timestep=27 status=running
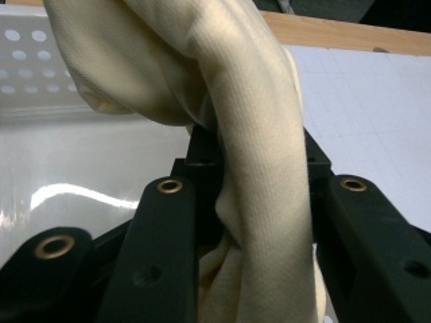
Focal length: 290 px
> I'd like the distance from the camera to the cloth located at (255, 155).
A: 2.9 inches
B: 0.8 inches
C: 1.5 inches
A: 2.9 inches
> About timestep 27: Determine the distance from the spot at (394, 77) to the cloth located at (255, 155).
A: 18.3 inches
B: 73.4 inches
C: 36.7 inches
A: 18.3 inches
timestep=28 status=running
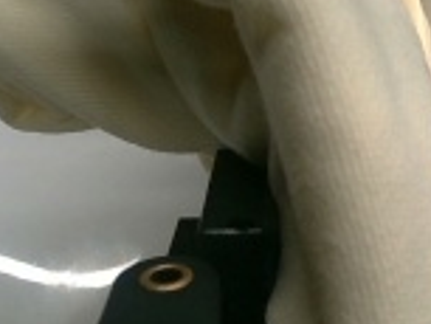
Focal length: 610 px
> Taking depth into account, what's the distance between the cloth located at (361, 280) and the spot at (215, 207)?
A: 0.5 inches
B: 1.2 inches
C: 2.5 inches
B: 1.2 inches
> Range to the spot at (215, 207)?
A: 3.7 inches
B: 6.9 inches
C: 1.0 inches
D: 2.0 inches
A: 3.7 inches
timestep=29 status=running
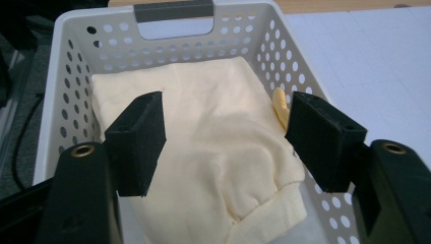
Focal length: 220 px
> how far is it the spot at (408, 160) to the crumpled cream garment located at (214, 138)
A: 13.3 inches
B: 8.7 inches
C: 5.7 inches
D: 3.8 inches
C: 5.7 inches
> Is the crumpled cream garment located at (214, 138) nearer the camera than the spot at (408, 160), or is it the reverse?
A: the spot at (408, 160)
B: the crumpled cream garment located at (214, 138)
A: the spot at (408, 160)
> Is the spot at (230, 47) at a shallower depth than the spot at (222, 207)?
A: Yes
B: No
B: No
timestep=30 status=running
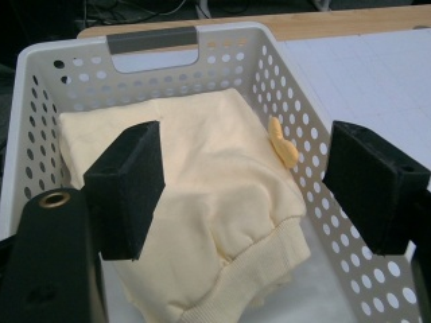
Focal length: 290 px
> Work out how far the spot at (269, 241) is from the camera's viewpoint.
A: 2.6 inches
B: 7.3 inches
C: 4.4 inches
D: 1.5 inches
B: 7.3 inches
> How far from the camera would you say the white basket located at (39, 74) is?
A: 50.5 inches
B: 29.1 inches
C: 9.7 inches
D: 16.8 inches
C: 9.7 inches
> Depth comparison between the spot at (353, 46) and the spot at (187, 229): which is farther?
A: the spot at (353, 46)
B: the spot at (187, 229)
A: the spot at (353, 46)
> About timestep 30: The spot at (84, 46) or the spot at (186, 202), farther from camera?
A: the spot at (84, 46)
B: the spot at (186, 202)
A: the spot at (84, 46)
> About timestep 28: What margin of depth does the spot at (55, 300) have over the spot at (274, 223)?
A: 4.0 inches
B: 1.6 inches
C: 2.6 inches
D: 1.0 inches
A: 4.0 inches
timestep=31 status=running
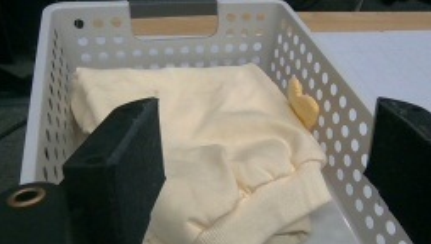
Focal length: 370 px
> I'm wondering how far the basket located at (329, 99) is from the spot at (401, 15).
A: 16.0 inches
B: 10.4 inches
A: 16.0 inches
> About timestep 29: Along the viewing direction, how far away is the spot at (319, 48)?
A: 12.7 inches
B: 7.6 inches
A: 12.7 inches
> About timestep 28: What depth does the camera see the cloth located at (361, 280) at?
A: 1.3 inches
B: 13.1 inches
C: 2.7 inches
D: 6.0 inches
C: 2.7 inches
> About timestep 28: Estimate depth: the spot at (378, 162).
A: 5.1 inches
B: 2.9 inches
B: 2.9 inches
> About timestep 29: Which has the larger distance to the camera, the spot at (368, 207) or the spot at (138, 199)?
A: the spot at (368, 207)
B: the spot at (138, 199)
B: the spot at (138, 199)
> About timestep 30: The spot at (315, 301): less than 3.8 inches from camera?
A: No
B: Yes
A: No
